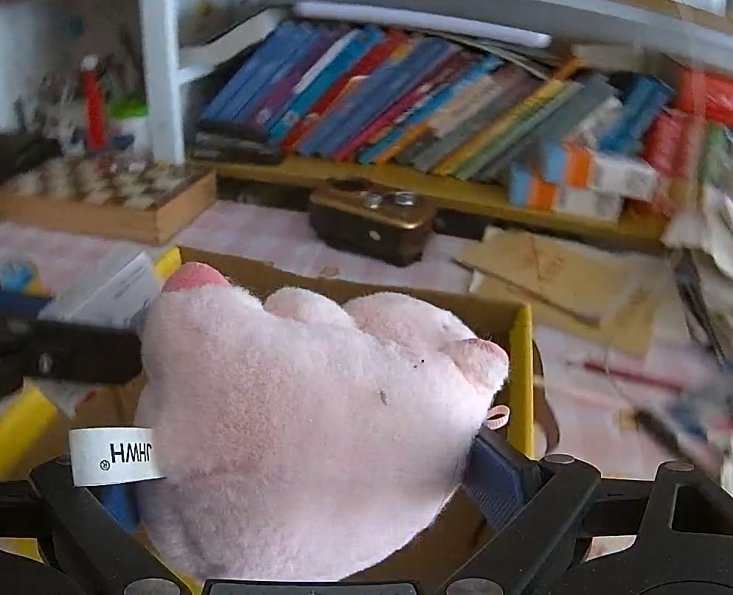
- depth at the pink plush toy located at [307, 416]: 98 mm.
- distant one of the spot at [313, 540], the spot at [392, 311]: The spot at [392, 311].
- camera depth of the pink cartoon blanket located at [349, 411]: Not in the image.
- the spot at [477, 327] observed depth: 338 mm.
